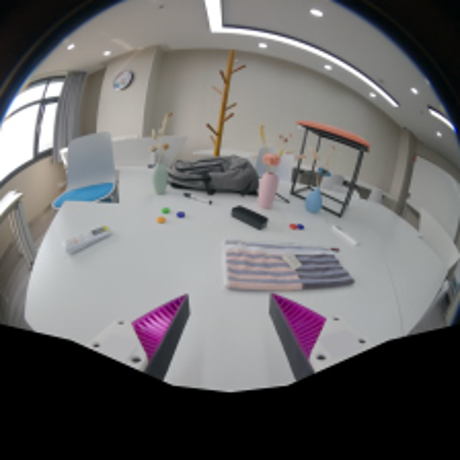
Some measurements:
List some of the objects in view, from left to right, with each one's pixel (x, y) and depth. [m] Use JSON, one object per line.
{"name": "blue white chair", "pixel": [91, 165], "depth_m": 0.923}
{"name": "green vase", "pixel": [161, 173], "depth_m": 0.710}
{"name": "gray backpack", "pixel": [220, 173], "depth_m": 0.818}
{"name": "striped folded towel", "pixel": [249, 265], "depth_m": 0.419}
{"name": "pink vase", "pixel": [267, 185], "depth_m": 0.720}
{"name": "blue white chair", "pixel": [284, 169], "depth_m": 1.734}
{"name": "blue vase", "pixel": [313, 202], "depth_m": 0.792}
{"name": "blue white chair", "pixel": [329, 183], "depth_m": 2.273}
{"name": "blue white chair", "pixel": [376, 194], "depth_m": 2.389}

